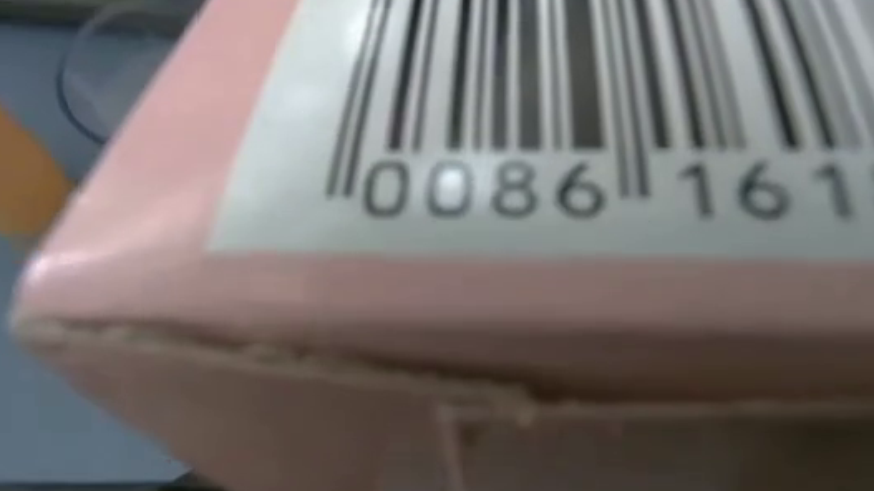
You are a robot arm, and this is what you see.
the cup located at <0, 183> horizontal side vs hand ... left
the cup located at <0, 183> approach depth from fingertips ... 22 cm
